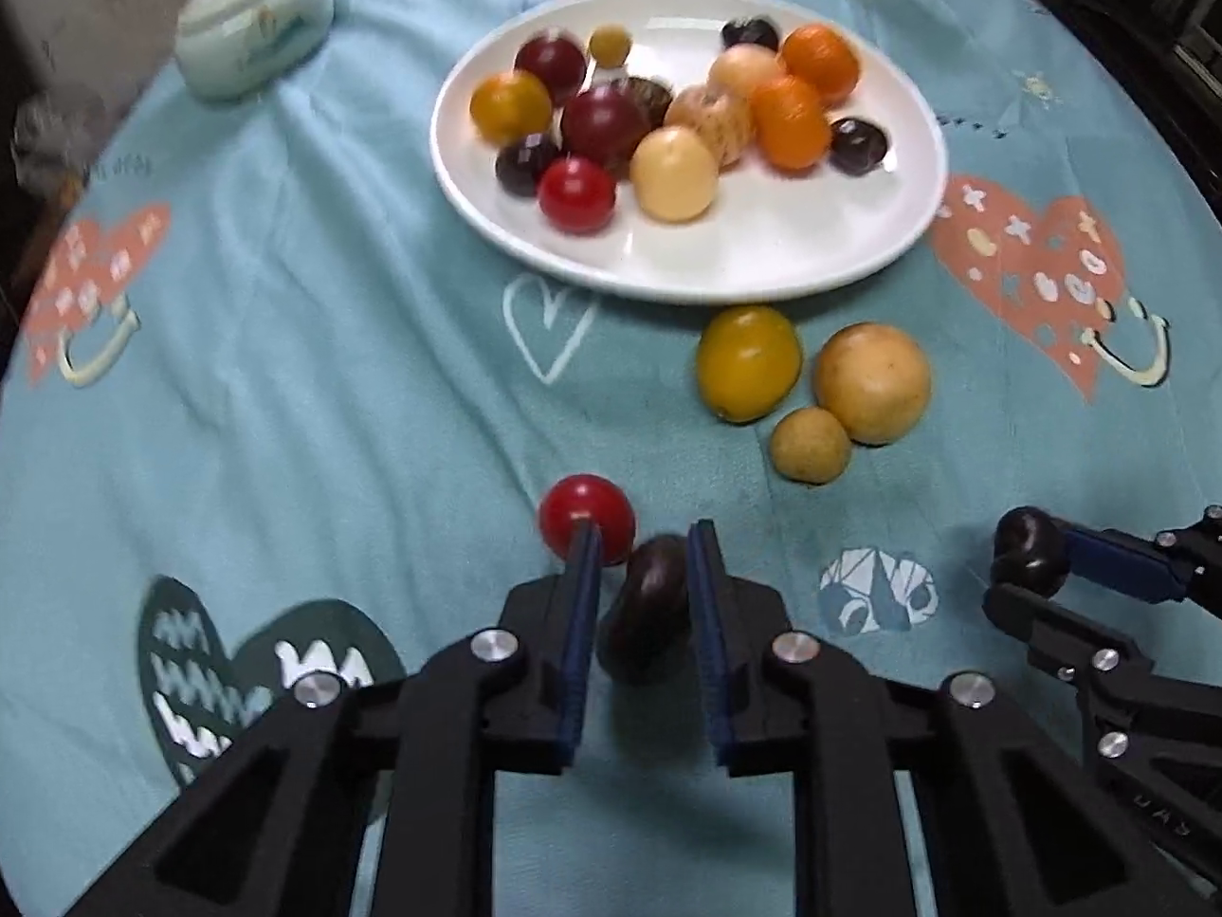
> If the pale green lidded dish at column 255, row 24 were picked up and set down at the dark brown oblong fruit at column 648, row 609, which way would it have moved across the image: left or right? Return JSON.
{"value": "right"}
> In terms of the image's left and right, which way does the white oval plate at column 793, row 251 go to reach the pale green lidded dish at column 255, row 24? Return JSON.
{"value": "left"}
> Left or right: which way does the large tan fruit at column 871, row 381 travel to reach the pale green lidded dish at column 255, row 24 in this shot? Return JSON.
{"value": "left"}
